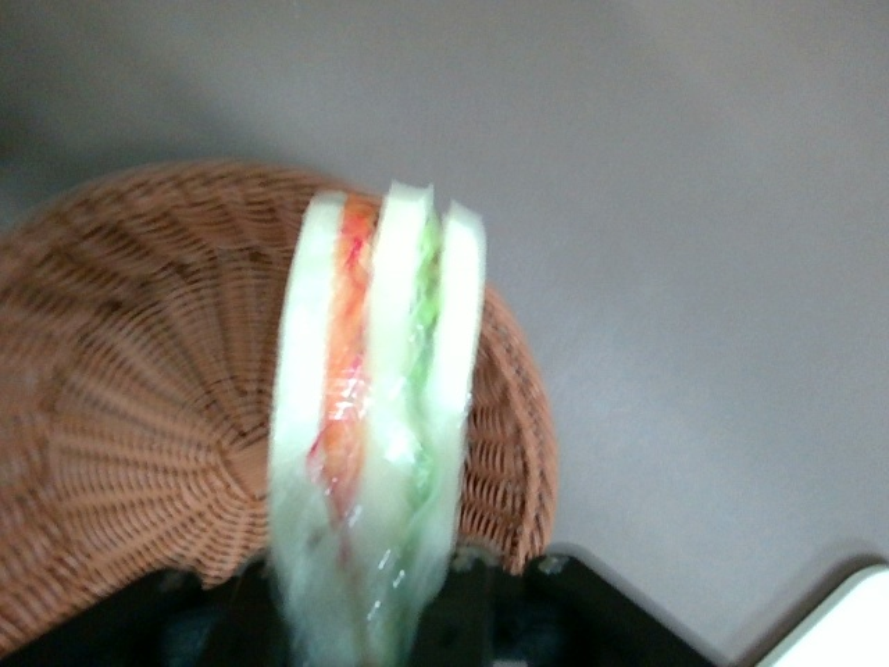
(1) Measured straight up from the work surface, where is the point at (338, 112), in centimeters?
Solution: 0.0
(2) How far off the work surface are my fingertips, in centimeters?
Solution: 14.0
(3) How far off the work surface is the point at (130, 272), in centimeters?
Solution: 2.5
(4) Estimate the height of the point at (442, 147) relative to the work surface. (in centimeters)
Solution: 0.0
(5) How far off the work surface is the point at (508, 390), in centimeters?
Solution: 4.6
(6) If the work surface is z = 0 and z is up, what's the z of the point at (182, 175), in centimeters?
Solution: 5.2
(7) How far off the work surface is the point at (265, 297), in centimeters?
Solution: 1.8
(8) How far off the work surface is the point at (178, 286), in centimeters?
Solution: 1.8
